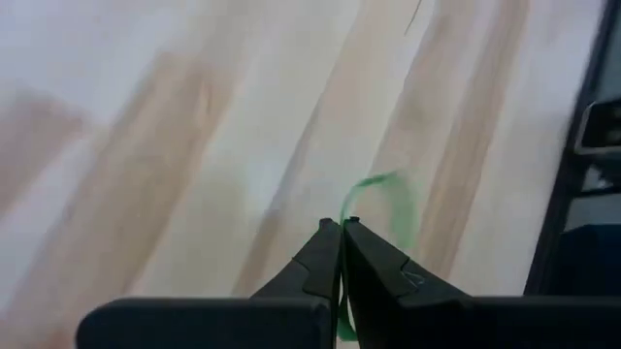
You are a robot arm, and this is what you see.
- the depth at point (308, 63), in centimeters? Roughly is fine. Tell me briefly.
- Seen from the camera, point (308, 63) lies at a depth of 18 centimeters.
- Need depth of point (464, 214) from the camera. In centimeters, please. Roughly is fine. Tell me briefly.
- The camera sees point (464, 214) at a depth of 21 centimeters.
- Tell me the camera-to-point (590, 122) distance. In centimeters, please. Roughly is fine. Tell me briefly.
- In camera coordinates, point (590, 122) has a depth of 22 centimeters.
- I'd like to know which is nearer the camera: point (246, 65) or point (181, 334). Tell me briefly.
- Comparing point (246, 65) and point (181, 334), the smaller distance from the camera belongs to point (181, 334).
